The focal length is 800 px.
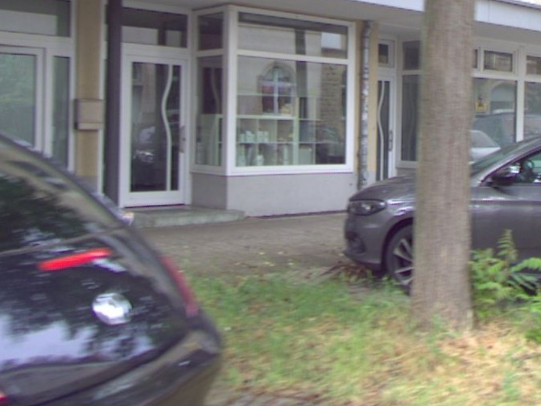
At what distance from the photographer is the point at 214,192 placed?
37.5ft

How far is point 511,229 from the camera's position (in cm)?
546

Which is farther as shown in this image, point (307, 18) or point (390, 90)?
point (390, 90)

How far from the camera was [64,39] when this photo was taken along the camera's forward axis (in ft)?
34.5

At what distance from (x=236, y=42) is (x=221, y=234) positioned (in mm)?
2899

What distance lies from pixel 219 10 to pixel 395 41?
4201 mm

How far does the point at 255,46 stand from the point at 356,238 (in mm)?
5175

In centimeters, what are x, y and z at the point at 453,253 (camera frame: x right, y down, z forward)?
(157, 41, 679)

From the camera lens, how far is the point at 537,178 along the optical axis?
6681 mm

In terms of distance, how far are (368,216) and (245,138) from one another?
4961 millimetres

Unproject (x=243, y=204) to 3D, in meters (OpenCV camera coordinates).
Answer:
(-0.37, 0.01, 11.36)

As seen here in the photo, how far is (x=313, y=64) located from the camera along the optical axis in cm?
1248

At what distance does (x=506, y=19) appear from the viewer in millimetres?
12477

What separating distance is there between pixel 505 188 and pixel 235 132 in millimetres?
5224

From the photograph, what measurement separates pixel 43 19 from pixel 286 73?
12.1 ft

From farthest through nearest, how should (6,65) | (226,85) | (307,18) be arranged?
1. (307,18)
2. (226,85)
3. (6,65)

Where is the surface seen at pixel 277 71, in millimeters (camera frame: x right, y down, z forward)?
(117, -1932, 12058)

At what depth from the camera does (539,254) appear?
21.4 feet

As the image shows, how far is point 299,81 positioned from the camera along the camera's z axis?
485 inches

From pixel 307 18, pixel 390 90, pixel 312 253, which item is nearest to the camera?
pixel 312 253

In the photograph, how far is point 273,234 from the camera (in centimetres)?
969

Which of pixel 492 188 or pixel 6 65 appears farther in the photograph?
pixel 6 65
